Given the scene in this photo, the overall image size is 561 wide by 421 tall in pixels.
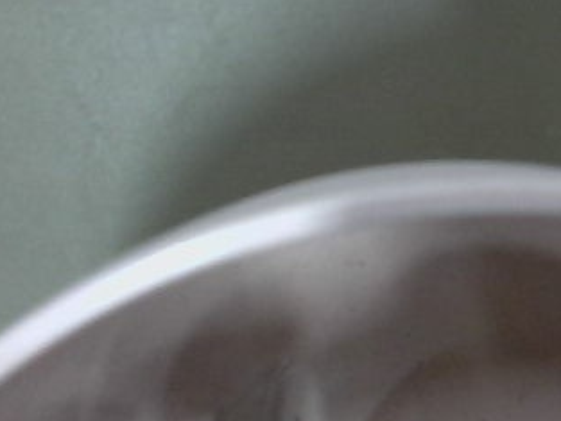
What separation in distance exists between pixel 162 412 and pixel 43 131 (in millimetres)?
53

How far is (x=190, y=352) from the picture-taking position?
15.0 centimetres

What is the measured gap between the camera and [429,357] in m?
0.150

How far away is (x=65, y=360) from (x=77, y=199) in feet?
0.093

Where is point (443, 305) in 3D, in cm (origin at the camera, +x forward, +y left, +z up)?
(14.5, -2.9, -1.7)

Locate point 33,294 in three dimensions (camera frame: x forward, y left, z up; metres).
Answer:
(0.159, 0.044, -0.015)

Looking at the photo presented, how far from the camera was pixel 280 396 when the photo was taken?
15.3 cm

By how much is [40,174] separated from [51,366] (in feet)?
0.109

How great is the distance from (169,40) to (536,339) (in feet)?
0.270

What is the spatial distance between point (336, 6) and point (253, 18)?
1.4cm

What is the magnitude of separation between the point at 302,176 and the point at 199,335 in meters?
0.033

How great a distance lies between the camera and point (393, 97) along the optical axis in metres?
0.141

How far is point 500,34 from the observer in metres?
0.136

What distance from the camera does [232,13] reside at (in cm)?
13.9

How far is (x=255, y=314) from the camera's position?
147 millimetres

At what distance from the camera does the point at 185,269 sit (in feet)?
0.483

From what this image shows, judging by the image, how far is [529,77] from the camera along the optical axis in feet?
0.451

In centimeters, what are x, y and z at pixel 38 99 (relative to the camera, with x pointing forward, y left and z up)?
(14.7, 4.0, 1.8)
